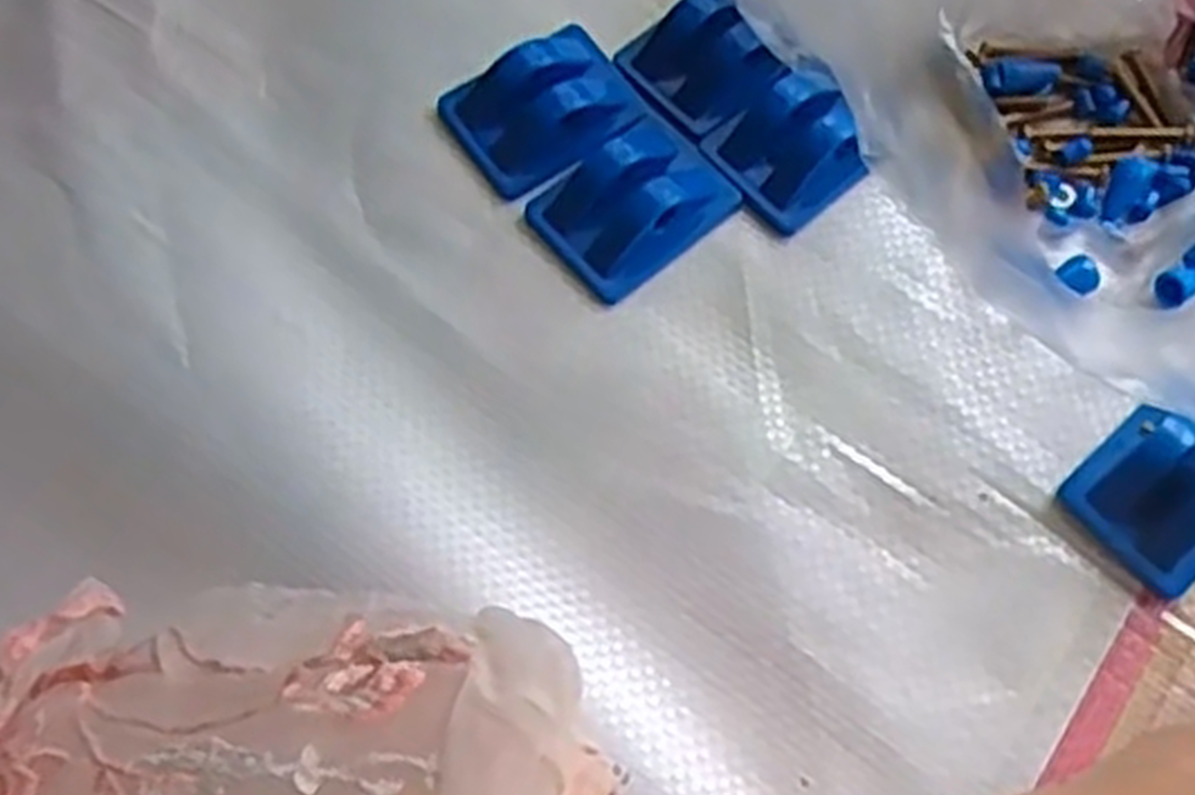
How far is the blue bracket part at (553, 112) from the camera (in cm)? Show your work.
Opposite edges: (468, 157), (608, 58)
Physical size ≈ 4.3 cm
Apparent size = √((608 - 468)² + (157 - 58)²) = 171 px
Focal length ≈ 1280 px
Distance from the camera = focal length · physical size / apparent size = 1280 · 4.3 / 171 = 32.2 cm
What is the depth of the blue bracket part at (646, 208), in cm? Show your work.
Opposite edges: (563, 263), (700, 153)
Physical size ≈ 4.3 cm
Apparent size = √((700 - 563)² + (263 - 153)²) = 176 px
Distance from the camera = focal length · physical size / apparent size = 1280 · 4.3 / 176 = 31.3 cm
